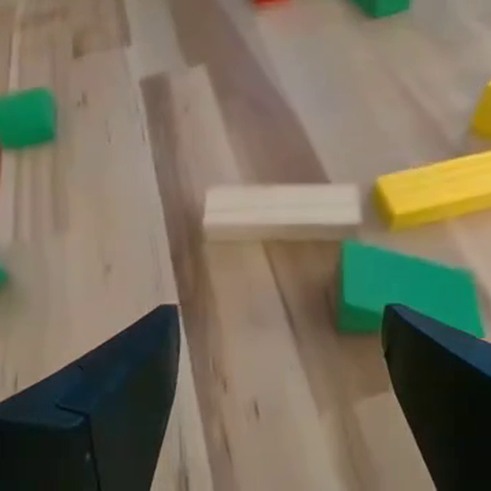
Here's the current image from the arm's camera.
Query: Reading the picture downward from its upper edge, which comes last, the tan bar near [280, 212] or the green wedge?
A. the green wedge B. the tan bar
Result: A
Query: Someone sees this photo reflected in a mirror. Which half, right or left, should they look at to find the yellow bar near [454, 184]?
A. right B. left
Result: B
Query: Which side of the tan bar near [280, 212] needs a block so the green wedge can't slide sideways into it, right or left, from the camera's view?
A. left B. right
Result: B
Query: If a divider were set up midway between the green wedge and the tan bar near [280, 212], which compartment would the green wedge end up in, from the camera's view: left or right?
A. right B. left
Result: A
